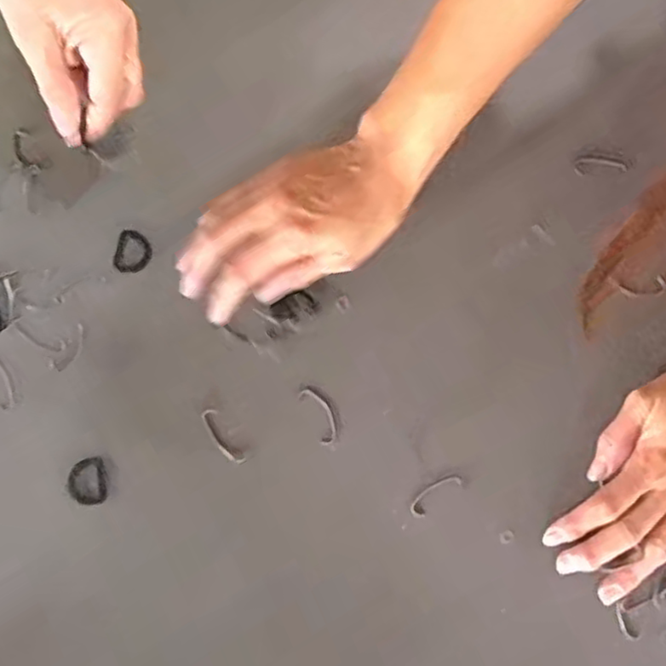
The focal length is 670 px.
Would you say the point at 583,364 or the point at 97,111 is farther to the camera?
the point at 583,364

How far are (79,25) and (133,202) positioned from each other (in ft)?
0.383

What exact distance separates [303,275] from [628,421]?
0.713ft

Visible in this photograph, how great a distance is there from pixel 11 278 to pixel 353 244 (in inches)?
9.46

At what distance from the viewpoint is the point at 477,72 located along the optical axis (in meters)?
0.350

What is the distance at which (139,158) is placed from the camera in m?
0.465

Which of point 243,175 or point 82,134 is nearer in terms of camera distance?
point 82,134

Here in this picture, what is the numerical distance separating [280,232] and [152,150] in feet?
0.507

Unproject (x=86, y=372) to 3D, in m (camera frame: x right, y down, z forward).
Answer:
(-0.164, 0.026, 0.443)

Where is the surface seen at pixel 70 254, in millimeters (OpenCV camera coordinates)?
(-179, -54, 455)

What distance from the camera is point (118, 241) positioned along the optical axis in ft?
1.486

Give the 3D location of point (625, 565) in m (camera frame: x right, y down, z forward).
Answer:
(0.175, 0.139, 0.399)

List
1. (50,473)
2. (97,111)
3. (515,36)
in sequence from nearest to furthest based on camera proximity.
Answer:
(515,36), (97,111), (50,473)

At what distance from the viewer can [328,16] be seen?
48.9cm

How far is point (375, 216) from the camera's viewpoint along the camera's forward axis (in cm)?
37.5

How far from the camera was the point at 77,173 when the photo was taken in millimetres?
465

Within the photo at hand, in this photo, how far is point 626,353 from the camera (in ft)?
1.475

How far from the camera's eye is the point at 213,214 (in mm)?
404

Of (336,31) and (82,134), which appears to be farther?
(336,31)

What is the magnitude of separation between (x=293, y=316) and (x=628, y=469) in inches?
8.98

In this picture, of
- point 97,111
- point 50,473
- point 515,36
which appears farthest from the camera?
point 50,473

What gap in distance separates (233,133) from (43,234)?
0.149 meters

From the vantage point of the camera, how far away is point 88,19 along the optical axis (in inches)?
14.76
